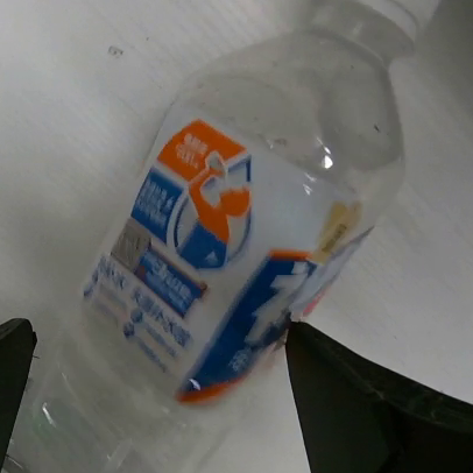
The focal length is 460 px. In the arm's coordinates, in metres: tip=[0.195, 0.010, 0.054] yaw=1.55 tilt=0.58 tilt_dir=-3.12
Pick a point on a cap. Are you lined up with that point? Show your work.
Cap: pixel (418, 18)
Going straight down, the gripper lands at: (156, 330)
Error right in the picture ≈ 0.089 m
Error up in the picture ≈ 0.100 m
Picture right, in the arm's axes = (cos(yaw), sin(yaw)) = (cos(1.55), sin(1.55)) = (0.021, 1.000)
Picture up, in the arm's axes = (-sin(yaw), cos(yaw)) = (-1.000, 0.021)
Move = error right × picture right + error up × picture up = 0.089 × (0.021, 1.000) + 0.100 × (-1.000, 0.021) = (-0.098, 0.091) m
Target = tip + move = (0.195, 0.010) + (-0.098, 0.091) = (0.097, 0.101) m
Length of the move = √((-0.098)² + 0.091²) = 0.134 m
Lined up (within 0.02 m)? 0.134 ≥ 0.02, so no
